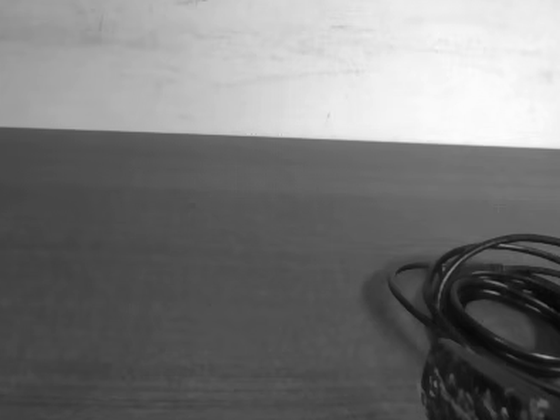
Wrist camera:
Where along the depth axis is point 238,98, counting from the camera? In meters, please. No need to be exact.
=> Roughly 0.60 m.
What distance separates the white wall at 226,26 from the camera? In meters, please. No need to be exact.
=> Roughly 0.55 m.
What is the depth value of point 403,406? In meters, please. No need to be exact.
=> Roughly 0.30 m.
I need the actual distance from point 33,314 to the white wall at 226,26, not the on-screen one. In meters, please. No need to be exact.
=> Roughly 0.40 m.
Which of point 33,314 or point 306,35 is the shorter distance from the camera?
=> Point 33,314.
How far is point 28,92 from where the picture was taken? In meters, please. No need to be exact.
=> Roughly 0.56 m.
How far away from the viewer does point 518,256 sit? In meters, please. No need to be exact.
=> Roughly 0.45 m.
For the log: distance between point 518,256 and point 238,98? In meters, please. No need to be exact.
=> Roughly 0.36 m.
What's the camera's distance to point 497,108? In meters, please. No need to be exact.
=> Roughly 0.64 m.
